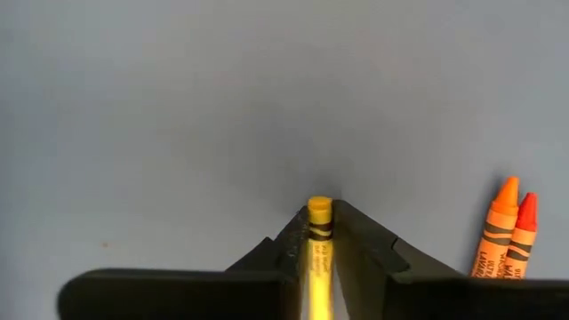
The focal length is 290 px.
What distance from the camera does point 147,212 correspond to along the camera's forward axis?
114 mm

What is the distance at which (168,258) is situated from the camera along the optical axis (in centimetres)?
11.8

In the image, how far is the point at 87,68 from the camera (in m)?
0.104

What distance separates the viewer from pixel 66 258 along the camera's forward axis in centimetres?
11.9

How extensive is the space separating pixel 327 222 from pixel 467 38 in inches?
3.14

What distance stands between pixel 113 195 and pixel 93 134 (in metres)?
0.024

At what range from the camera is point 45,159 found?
0.361ft

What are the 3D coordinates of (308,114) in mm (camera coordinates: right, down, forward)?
(8, -18, 105)

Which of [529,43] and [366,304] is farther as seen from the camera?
[529,43]

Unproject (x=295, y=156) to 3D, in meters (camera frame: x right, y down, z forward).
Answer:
(0.003, -0.003, 0.108)

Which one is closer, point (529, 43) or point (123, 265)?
point (529, 43)

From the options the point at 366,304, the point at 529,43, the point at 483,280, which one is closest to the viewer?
the point at 483,280

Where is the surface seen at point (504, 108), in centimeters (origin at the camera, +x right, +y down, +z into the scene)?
(7.8, -2.0, 10.3)

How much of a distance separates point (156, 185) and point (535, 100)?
0.470ft

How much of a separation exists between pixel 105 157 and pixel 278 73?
2.90 inches

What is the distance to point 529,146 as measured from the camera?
0.105 meters

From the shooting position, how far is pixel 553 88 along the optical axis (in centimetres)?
10.1

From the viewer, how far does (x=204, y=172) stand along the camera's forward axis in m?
0.110

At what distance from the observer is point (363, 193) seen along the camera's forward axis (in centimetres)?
11.0

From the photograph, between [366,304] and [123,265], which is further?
[123,265]

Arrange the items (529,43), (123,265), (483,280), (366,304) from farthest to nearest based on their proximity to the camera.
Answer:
(123,265) → (529,43) → (366,304) → (483,280)

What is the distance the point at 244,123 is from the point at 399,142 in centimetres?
5.7
